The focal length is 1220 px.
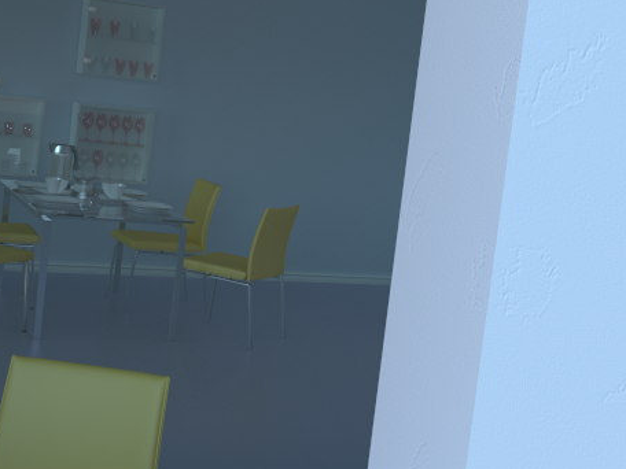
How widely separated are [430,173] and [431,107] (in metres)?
0.07

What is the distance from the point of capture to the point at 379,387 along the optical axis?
1.30 m

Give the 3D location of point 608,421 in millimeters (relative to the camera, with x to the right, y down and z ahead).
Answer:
(292, 186, 1184)

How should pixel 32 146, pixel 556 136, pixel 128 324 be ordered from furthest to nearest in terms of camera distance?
pixel 32 146
pixel 128 324
pixel 556 136

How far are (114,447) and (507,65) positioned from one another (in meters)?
1.77

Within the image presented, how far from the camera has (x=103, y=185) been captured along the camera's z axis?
6.39 meters

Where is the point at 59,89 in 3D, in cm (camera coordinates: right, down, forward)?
(-146, -85, 729)

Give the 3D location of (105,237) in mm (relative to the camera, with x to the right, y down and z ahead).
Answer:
(-1241, 18, 7539)

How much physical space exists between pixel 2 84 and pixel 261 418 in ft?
10.5

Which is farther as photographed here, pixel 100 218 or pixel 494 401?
pixel 100 218

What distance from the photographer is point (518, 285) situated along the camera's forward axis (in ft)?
3.67

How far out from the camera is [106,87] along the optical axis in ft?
24.2

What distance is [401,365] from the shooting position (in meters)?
1.26

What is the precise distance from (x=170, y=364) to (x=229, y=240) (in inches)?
91.4

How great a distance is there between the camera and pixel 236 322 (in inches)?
259

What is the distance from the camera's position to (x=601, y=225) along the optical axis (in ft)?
3.75

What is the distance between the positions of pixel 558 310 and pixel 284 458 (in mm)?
3372

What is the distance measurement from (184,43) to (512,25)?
258 inches

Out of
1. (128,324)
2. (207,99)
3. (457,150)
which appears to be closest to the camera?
(457,150)

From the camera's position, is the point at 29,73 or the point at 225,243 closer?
the point at 29,73

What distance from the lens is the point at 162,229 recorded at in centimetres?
766

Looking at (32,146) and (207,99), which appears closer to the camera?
(32,146)

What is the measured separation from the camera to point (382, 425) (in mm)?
1294
